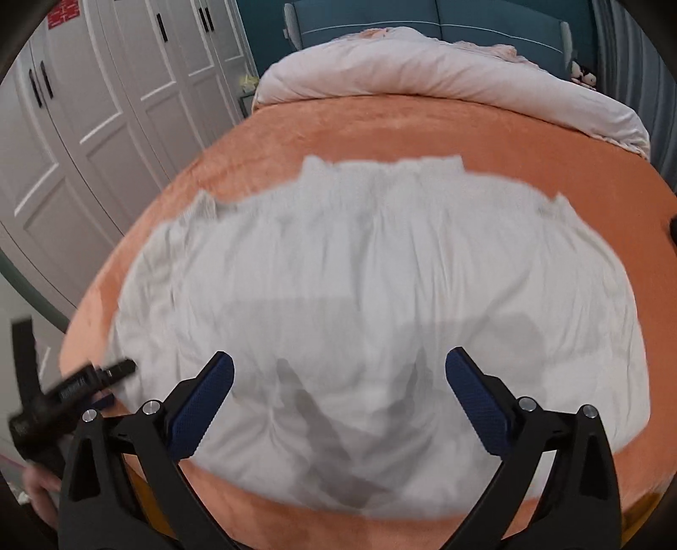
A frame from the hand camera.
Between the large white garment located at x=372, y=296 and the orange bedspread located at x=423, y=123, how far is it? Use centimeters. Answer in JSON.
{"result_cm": 53.1}
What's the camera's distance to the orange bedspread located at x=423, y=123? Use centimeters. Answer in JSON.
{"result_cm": 52.4}
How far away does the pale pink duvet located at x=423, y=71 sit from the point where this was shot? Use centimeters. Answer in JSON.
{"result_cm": 61.5}
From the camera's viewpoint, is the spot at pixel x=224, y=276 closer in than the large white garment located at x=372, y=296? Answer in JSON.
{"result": false}
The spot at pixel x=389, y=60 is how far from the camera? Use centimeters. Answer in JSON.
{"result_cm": 62.7}
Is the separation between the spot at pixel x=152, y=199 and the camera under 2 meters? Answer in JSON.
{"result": true}
